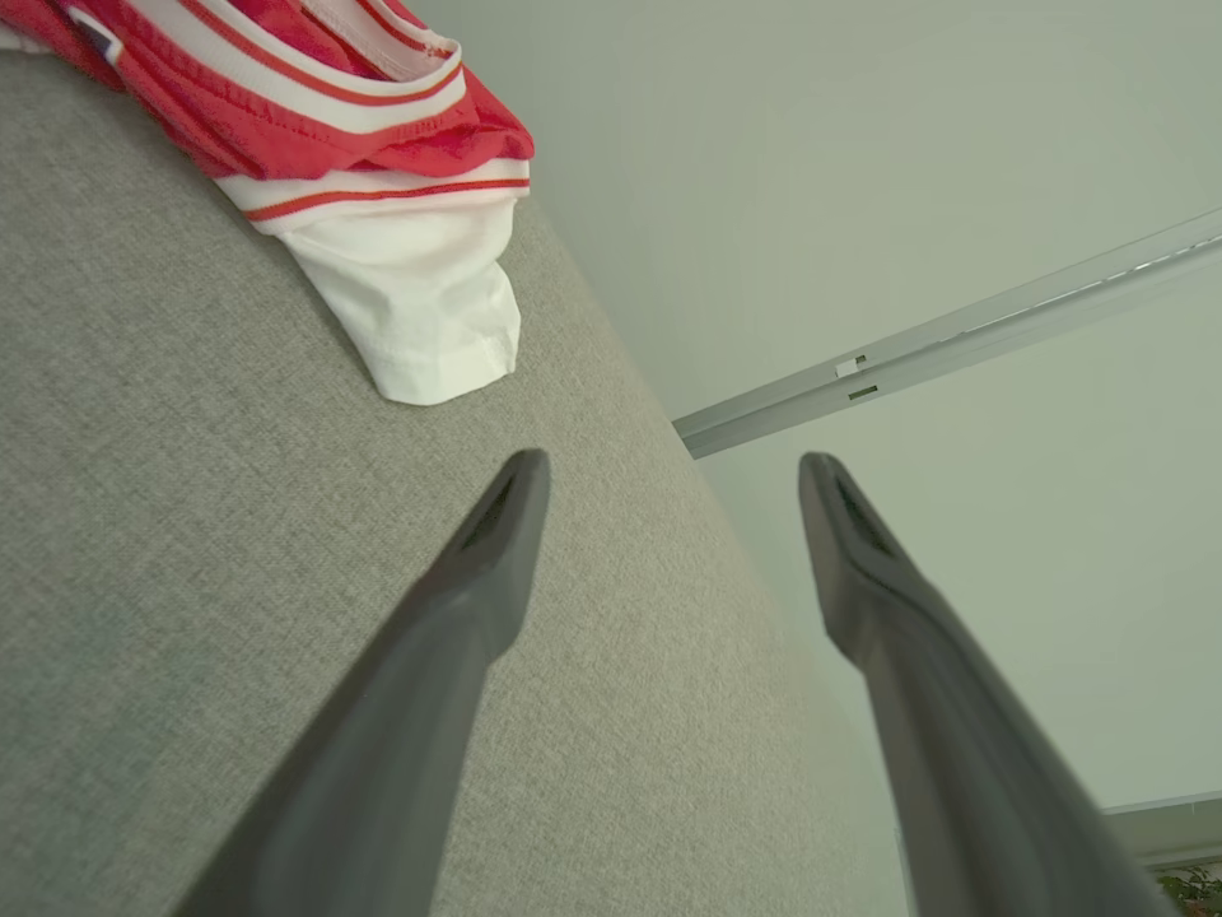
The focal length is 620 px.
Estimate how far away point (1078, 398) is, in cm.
72.0
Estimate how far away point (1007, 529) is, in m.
0.824
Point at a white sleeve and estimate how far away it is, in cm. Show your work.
Location: (418, 307)
Endpoints: (395, 213), (413, 404)
Span in the image = √((413 - 395)² + (404 - 213)²) = 192 px
Real span ≈ 6.5 cm
Distance = focal length × real span / span in the image = 620 × 6.5 / 192 = 21.0 cm
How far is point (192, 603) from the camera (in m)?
0.141
